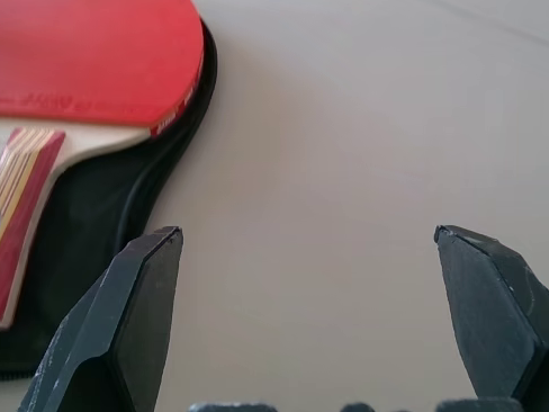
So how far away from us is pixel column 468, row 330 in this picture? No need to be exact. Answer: 103 mm
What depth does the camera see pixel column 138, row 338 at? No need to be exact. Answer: 82 mm
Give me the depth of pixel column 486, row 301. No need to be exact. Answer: 95 mm
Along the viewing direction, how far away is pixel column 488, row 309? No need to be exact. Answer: 94 mm
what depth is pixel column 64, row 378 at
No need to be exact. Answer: 65 mm
